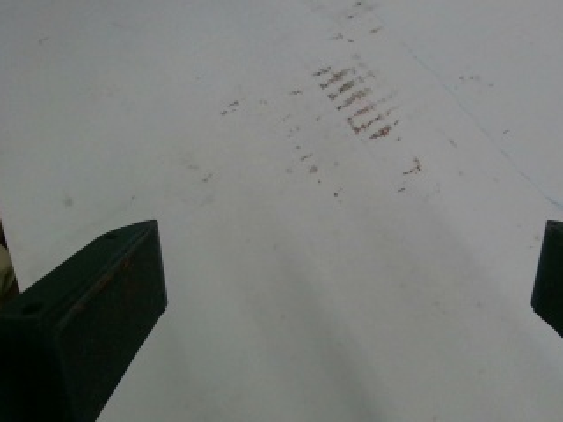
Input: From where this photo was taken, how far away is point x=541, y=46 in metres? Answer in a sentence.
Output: Point x=541, y=46 appears at a camera distance of 0.276 m.
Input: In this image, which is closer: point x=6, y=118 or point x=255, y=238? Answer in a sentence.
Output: Between point x=6, y=118 and point x=255, y=238, the one more in the foreground is point x=255, y=238.
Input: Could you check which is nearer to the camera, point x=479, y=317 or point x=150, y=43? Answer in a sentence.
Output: The nearer to the camera, of point x=479, y=317 and point x=150, y=43, is point x=479, y=317.
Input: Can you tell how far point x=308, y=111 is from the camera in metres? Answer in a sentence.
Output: The picture puts point x=308, y=111 at a depth of 0.265 m.
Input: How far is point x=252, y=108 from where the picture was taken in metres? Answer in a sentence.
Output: From where the picture was taken, point x=252, y=108 is about 0.269 m away.
